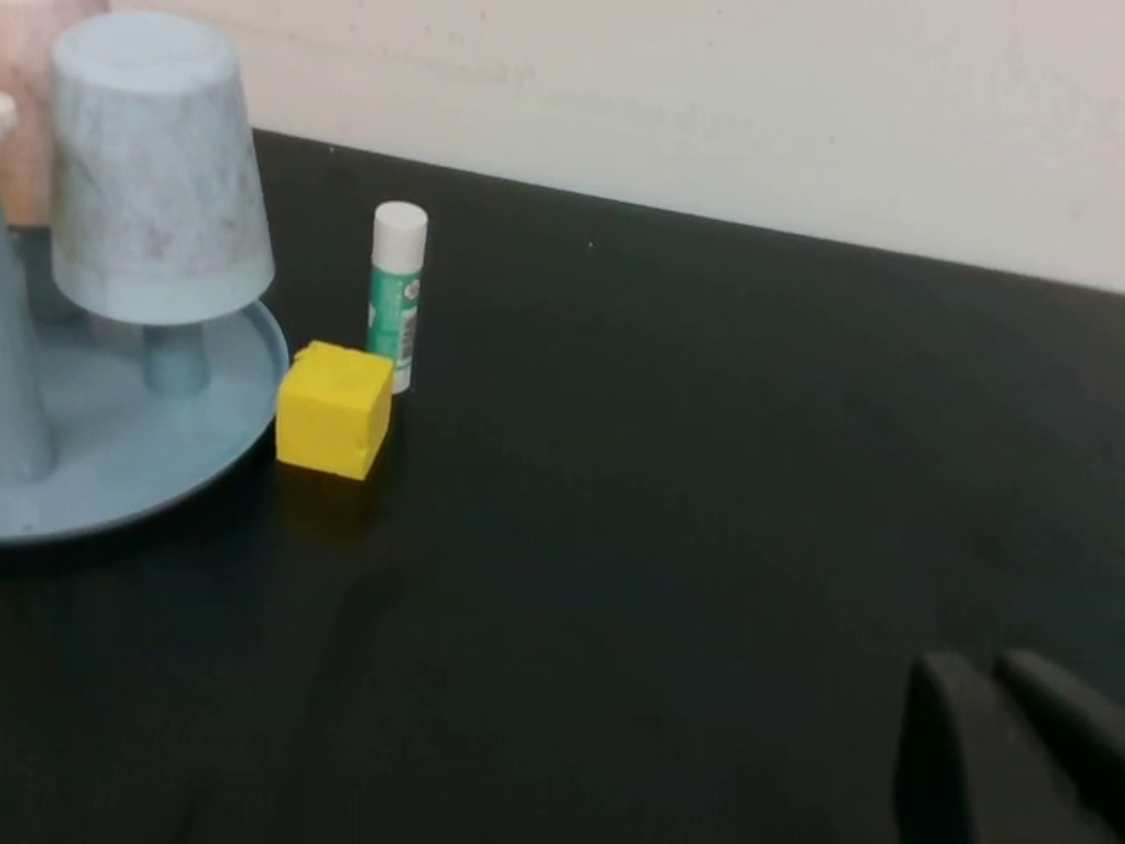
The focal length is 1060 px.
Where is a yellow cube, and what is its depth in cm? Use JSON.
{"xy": [334, 396], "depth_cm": 33.6}
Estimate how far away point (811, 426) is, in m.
0.41
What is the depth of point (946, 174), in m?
0.51
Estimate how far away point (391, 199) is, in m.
0.48
